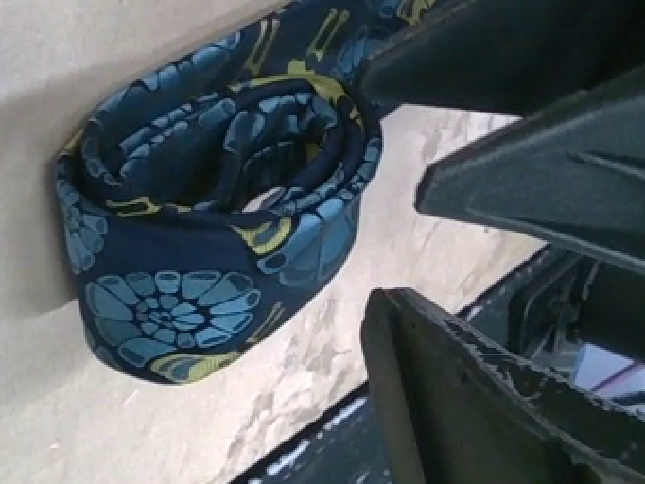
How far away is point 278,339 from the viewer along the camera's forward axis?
0.31 meters

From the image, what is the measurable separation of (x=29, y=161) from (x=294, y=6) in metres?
0.10

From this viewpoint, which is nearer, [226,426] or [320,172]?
[320,172]

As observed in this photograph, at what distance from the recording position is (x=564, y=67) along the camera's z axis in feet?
0.80

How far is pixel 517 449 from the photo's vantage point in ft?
0.32

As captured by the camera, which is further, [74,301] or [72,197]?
[74,301]

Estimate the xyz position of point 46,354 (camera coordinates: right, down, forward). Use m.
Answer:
(-0.075, 0.030, 0.214)

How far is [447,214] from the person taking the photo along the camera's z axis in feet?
0.65

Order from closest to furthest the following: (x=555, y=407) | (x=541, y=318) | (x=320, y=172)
(x=555, y=407)
(x=320, y=172)
(x=541, y=318)

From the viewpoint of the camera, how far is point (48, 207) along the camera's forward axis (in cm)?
19.9

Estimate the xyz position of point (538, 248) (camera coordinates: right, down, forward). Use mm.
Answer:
(127, 3, 512)

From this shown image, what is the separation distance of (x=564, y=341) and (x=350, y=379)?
0.775 feet

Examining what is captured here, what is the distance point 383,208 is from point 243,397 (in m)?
0.10

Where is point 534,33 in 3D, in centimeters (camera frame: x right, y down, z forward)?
(5.9, -5.9, 23.3)

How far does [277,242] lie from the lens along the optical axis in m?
0.18

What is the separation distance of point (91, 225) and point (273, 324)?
49 millimetres

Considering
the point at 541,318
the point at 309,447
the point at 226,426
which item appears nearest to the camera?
the point at 226,426

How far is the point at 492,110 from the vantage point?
9.83 inches

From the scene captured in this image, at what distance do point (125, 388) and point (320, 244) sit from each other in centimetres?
9.0

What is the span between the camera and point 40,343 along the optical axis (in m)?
0.21

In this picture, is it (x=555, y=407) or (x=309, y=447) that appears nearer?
(x=555, y=407)

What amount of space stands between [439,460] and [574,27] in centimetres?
15.4

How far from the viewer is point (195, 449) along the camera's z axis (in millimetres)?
287
